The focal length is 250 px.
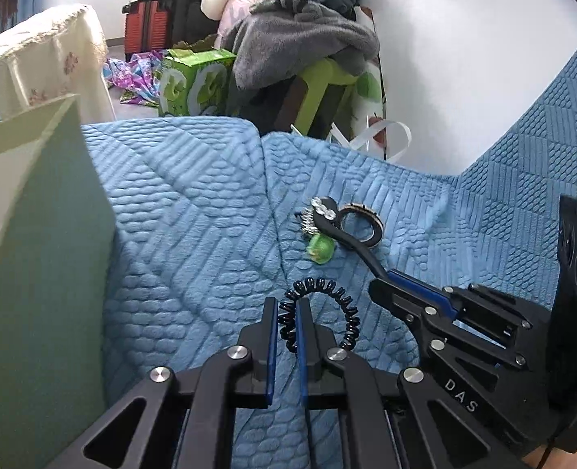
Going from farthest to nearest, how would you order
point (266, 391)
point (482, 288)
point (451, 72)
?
point (451, 72) > point (482, 288) > point (266, 391)

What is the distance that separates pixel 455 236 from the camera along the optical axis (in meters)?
0.304

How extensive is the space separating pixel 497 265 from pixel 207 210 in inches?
16.34

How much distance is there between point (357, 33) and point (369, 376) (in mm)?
581

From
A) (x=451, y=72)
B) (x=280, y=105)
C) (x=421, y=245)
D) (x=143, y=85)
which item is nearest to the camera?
(x=421, y=245)

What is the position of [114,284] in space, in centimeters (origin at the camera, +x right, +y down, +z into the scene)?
(-11.7, 3.3, 13.6)

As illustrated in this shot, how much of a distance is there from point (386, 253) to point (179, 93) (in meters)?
0.596

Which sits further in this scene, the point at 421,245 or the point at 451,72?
the point at 451,72

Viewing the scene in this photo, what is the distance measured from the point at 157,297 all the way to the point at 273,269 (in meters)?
0.083

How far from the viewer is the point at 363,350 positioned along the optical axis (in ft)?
0.544

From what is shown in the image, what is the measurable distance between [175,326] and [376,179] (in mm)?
263

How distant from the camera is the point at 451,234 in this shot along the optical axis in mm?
301

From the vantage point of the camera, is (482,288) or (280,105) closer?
(482,288)

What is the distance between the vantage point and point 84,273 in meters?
0.099

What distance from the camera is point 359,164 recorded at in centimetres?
29.1

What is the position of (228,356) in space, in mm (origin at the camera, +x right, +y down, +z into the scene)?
(-20, 40, 74)

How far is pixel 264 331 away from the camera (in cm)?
9.1

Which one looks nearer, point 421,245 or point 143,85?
point 421,245

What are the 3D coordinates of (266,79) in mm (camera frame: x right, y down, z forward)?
(-49, -348, 482)

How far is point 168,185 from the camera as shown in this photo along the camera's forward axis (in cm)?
19.0

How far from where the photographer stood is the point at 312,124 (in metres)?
0.617

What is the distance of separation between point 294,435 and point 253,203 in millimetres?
174

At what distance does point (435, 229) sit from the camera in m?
0.286
